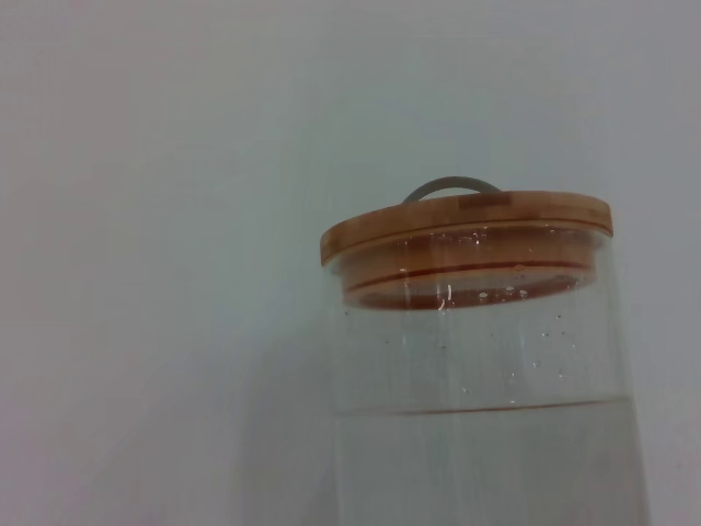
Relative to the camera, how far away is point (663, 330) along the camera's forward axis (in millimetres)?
531

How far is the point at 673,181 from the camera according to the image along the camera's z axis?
546 millimetres

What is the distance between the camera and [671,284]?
0.54 m

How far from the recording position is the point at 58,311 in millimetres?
427

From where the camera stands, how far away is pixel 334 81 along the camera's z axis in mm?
494

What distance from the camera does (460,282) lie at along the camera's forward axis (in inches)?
11.61

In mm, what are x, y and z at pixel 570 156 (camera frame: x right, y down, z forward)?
(176, -85, 520)

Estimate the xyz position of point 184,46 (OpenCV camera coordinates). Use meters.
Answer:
(-0.113, -0.156, 0.477)

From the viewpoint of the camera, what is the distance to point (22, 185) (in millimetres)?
438

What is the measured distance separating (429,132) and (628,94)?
173mm

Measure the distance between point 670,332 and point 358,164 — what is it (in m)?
0.28

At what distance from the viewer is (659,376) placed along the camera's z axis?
52.5cm

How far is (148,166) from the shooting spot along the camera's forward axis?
0.46m

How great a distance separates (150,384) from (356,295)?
17.5cm

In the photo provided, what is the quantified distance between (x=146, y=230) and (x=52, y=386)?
11.4 centimetres

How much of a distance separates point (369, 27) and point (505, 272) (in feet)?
0.95

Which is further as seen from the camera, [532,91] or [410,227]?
[532,91]

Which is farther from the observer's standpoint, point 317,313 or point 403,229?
point 317,313

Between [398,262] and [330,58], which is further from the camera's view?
[330,58]

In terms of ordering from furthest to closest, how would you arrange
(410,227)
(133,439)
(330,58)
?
(330,58) > (133,439) > (410,227)

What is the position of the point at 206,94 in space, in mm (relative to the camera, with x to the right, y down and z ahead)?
(-97, -121, 474)

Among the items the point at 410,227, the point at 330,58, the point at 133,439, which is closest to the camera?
the point at 410,227

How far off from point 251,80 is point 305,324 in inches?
7.11
